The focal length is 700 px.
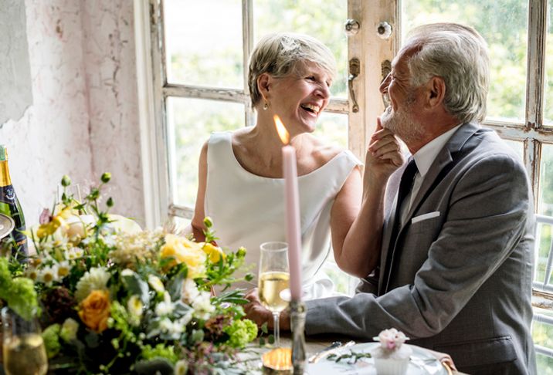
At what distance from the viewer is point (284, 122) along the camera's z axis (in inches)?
83.2

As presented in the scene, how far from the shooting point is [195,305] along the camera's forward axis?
45.4 inches

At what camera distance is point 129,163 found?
306 centimetres

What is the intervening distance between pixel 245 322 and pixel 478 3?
1.28 meters

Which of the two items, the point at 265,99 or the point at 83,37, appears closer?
the point at 265,99

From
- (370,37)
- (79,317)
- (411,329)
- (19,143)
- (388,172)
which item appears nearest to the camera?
(79,317)

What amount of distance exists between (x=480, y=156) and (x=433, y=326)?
0.41 meters

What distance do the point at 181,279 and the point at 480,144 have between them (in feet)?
2.90

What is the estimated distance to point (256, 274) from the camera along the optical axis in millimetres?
2100

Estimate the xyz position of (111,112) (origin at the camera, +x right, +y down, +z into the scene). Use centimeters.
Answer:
(-72, -33, 304)

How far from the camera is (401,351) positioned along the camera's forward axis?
125 centimetres

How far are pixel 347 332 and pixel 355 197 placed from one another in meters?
0.65

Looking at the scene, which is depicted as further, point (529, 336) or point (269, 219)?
point (269, 219)

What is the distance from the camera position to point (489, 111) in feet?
6.79

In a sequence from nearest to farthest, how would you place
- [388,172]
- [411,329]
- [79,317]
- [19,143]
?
1. [79,317]
2. [411,329]
3. [388,172]
4. [19,143]

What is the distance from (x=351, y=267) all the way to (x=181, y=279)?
0.86 metres

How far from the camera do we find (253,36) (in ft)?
8.48

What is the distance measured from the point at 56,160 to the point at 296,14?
1.25m

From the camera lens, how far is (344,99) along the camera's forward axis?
2.39 metres

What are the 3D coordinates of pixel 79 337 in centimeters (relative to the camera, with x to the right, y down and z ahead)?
(-32, 24, 112)

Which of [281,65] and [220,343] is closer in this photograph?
[220,343]

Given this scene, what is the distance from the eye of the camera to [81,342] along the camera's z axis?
1.10m

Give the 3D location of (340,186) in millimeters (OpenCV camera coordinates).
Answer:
(197, -4, 2129)
